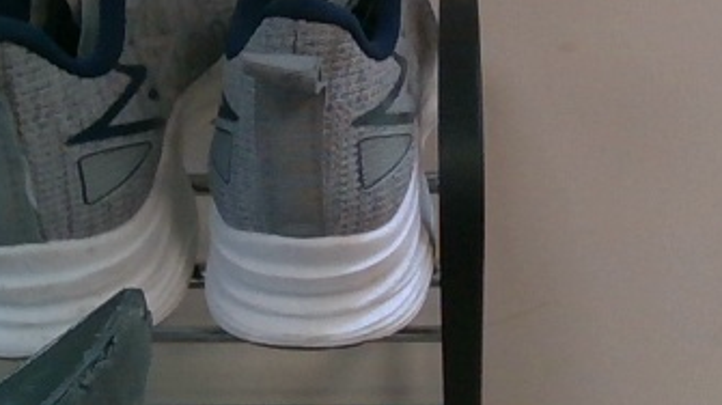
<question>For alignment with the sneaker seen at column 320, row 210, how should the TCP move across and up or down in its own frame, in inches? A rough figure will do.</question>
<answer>Left by 2 inches and down by 4 inches.</answer>
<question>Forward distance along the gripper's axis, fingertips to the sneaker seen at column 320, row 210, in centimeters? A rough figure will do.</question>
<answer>Approx. 16 centimeters.</answer>
